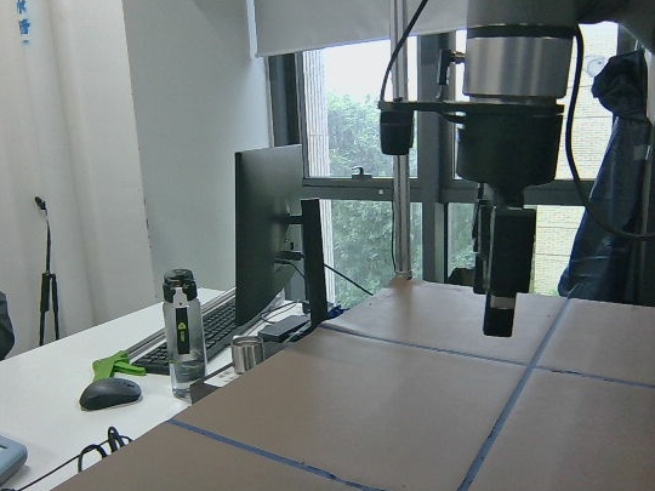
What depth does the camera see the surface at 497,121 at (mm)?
Around 408 millimetres
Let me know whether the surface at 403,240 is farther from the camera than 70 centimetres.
Yes
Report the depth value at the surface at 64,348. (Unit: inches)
Around 52.9 inches
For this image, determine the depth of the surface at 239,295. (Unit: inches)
Around 40.9 inches
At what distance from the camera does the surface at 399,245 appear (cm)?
Around 142.4 centimetres
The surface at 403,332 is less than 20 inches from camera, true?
No
